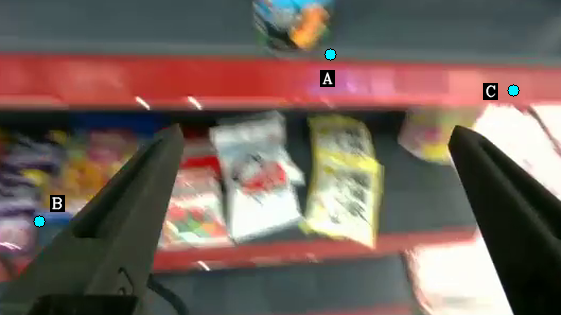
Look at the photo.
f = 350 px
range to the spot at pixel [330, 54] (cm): 30
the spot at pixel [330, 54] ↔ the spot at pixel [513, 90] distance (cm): 19
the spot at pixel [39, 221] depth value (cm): 61
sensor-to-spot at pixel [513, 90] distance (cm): 34
